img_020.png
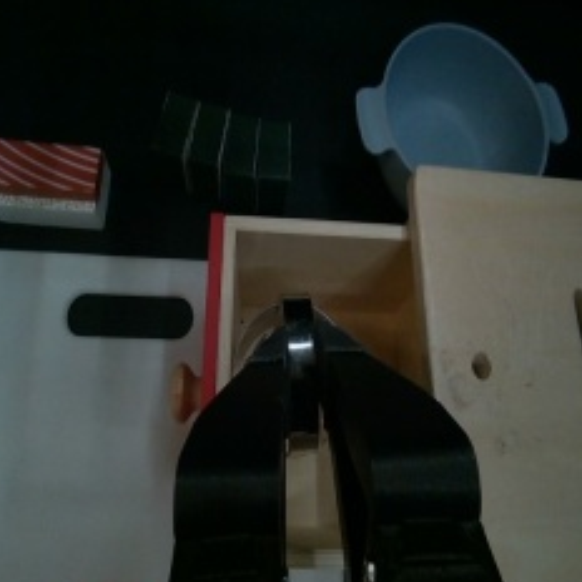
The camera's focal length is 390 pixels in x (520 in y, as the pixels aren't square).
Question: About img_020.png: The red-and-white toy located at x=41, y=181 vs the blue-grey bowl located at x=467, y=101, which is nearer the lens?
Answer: the red-and-white toy

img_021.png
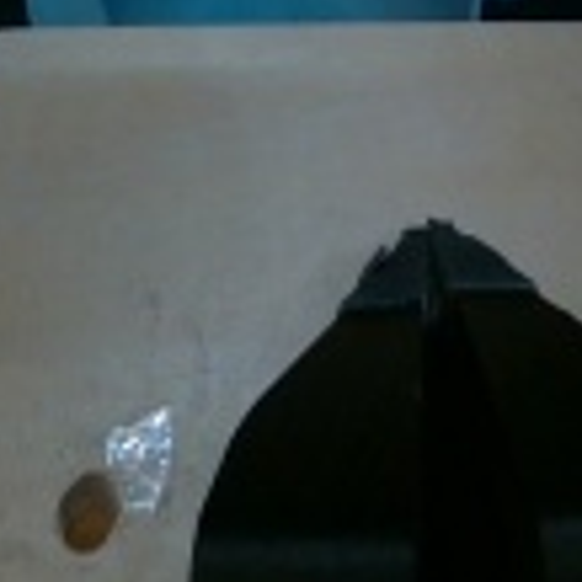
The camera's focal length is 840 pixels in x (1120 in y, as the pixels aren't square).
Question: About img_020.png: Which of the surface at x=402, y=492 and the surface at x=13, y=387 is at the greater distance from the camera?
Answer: the surface at x=13, y=387

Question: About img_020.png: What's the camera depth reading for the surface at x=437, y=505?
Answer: 7.1 centimeters

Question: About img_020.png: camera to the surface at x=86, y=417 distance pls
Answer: 24.9 centimeters

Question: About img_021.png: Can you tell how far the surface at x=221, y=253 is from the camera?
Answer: 13.4 centimeters

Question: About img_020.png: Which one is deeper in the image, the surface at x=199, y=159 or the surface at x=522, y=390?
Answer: the surface at x=199, y=159

